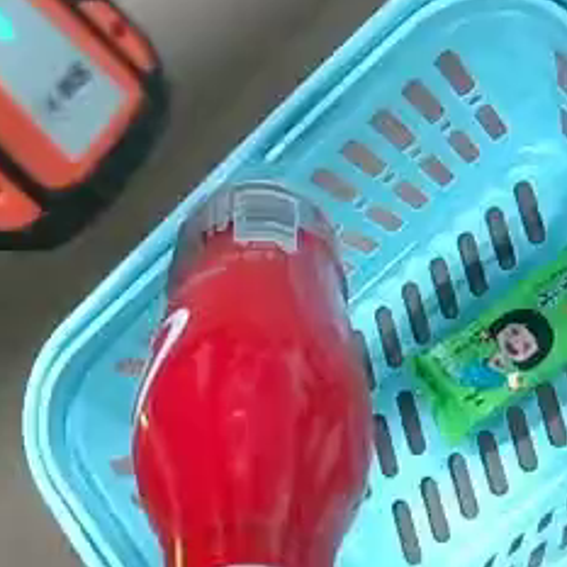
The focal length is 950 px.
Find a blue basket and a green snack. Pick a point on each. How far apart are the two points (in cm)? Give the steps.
Blue basket: at (495, 118), depth ≈ 49.2 cm
Green snack: at (565, 310), depth ≈ 49.8 cm
Difference across the image ≈ 10.8 cm
Depth difference = 49.8 − 49.2 = 0.6 cm
Distance = √(difference across the image² + depth difference²) = √(10.8² + 0.6²) = 10.8 cm
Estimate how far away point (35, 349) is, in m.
0.663
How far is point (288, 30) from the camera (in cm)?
60.8
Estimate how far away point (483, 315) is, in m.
0.510
